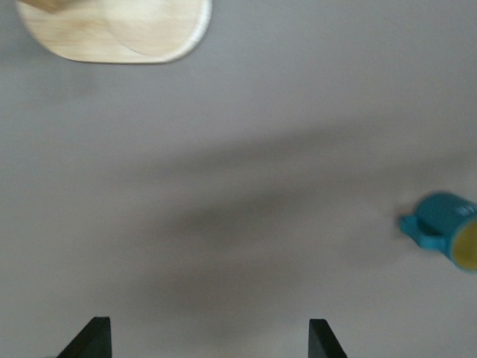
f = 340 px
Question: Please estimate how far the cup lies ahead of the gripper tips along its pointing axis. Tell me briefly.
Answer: Looks like 0.251 m.

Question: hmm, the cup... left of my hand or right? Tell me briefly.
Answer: My answer: right.

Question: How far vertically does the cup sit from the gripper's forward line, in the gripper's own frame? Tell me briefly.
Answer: Offset is 0.008 m up.

